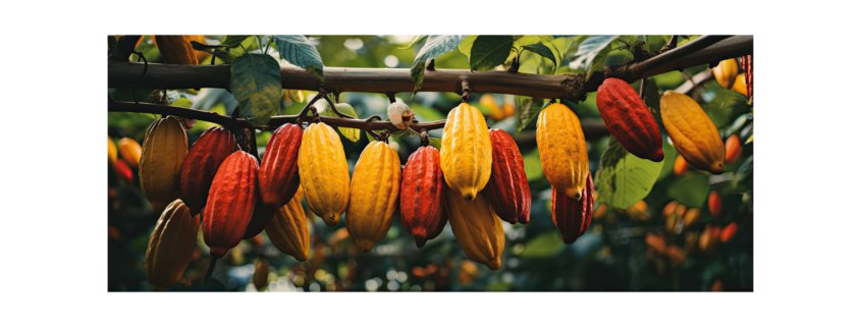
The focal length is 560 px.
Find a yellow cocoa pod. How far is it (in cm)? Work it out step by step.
Position in the image: (373, 195)
Edge pixels: (363, 252), (383, 142)
Span in pixels = sqrt((383 - 363)^2 + (252 - 142)^2) = 112 px
True span: about 17.5 cm
Depth = focal length * true span / span in pixels = 560 * 17.5 / 112 = 87.5 cm
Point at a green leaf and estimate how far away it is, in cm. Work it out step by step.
Position in the image: (625, 176)
Edge pixels: (601, 156), (645, 196)
Span in pixels = sqrt((645 - 601)^2 + (196 - 156)^2) = 59 px
True span: about 12.7 cm
Depth = focal length * true span / span in pixels = 560 * 12.7 / 59 = 120.5 cm
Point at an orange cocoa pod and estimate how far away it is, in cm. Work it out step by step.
Position in the image: (230, 203)
Edge pixels: (215, 257), (245, 152)
Span in pixels = sqrt((245 - 215)^2 + (257 - 152)^2) = 109 px
True span: about 16.7 cm
Depth = focal length * true span / span in pixels = 560 * 16.7 / 109 = 85.8 cm
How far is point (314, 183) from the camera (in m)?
0.850
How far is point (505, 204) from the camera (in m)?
0.871
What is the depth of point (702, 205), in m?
1.366
